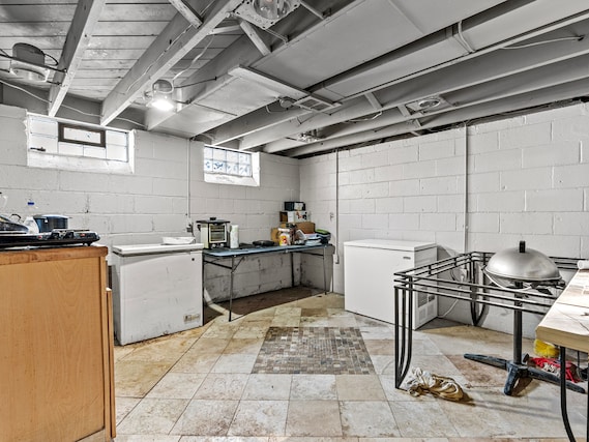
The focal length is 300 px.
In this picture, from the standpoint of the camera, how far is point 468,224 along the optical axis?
10.6 feet

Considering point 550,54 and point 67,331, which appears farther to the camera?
point 550,54

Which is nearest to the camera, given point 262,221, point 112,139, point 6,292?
point 6,292

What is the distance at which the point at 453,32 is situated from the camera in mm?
1606

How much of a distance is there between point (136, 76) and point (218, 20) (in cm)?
122

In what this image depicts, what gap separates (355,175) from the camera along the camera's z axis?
432 centimetres

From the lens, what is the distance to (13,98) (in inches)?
113

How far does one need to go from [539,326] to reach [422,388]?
1.41m

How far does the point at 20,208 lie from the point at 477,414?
13.2 ft

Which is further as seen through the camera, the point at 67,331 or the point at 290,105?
the point at 290,105

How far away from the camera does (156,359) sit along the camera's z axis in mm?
2633

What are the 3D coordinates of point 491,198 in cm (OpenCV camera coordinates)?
(208, -24, 308)

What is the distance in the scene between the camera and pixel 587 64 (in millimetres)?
2003

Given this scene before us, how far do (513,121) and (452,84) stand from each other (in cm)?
118

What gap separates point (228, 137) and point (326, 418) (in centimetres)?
319

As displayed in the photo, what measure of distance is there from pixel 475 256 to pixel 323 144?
252 cm

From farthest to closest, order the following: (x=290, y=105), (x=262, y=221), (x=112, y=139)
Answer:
(x=262, y=221) > (x=112, y=139) > (x=290, y=105)

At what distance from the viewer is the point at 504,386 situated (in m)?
2.04

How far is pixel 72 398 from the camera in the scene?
4.61 feet

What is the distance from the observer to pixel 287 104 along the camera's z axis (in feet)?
8.14

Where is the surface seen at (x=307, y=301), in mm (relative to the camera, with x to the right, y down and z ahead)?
(197, 1145, 4246)

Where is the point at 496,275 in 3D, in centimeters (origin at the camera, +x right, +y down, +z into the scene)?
(131, 35, 189)

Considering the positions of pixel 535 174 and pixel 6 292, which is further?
pixel 535 174
